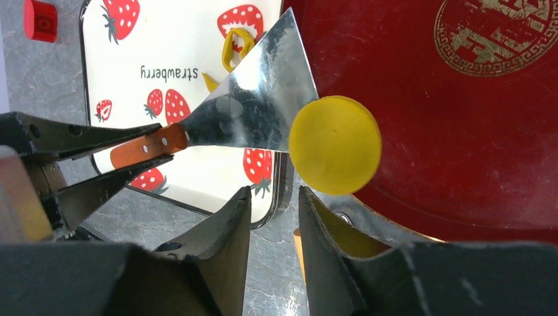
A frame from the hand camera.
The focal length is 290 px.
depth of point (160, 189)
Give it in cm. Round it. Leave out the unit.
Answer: 38
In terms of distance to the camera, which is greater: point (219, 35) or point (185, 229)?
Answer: point (185, 229)
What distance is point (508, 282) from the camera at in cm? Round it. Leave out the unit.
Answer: 3
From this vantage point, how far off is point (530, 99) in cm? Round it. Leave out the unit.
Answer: 18
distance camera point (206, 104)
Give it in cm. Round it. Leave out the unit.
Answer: 20
